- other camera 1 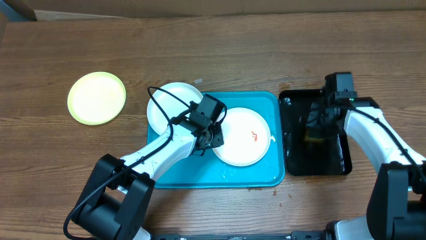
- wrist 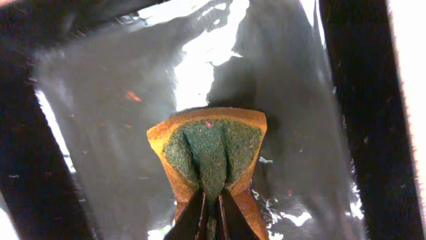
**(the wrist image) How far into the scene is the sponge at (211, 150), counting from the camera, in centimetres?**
10.3

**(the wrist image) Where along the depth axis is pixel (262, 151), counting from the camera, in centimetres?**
13.0

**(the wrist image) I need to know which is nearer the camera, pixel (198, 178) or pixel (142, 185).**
pixel (198, 178)

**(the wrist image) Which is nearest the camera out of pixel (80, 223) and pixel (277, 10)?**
pixel (277, 10)

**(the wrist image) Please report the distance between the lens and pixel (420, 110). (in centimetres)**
12.3

